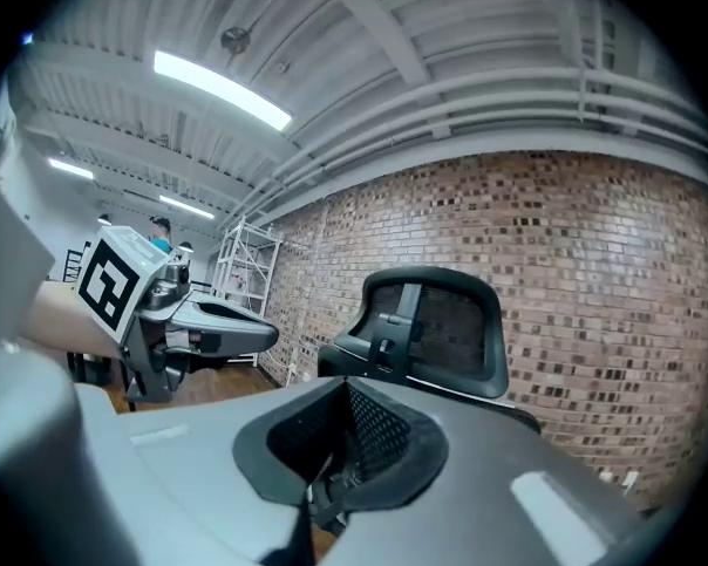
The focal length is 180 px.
is pixel 240,179 more distant from the lens than pixel 397,191
Yes.
what depth is pixel 328,223 at
Report lengths in m.
1.87 m.
what depth is pixel 437,236 at
Report lengths in m.
1.12 m.
What's farther from the viewpoint: pixel 487,218 or pixel 237,367?
Pixel 237,367.
If you stretched a string from pixel 487,218 straight to pixel 437,236, how long would it be in m?
0.34 m.
Estimate how far from the lens pixel 193,388 is. Report lengths in m.
1.23 m.
